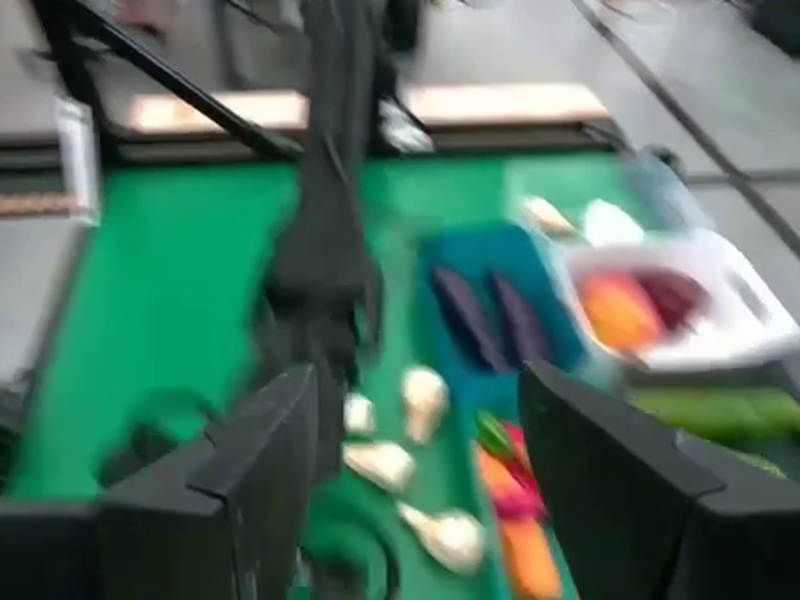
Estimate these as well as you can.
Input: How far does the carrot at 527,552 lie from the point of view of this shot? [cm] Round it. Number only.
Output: 41
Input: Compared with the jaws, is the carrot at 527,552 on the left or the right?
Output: right
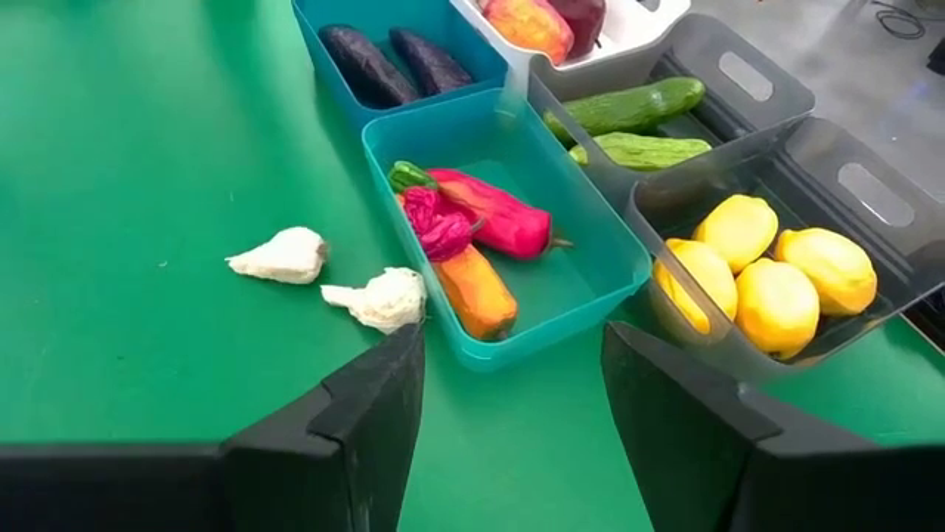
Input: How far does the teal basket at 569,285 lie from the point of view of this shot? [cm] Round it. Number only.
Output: 35
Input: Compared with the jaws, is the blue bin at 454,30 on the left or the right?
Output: left
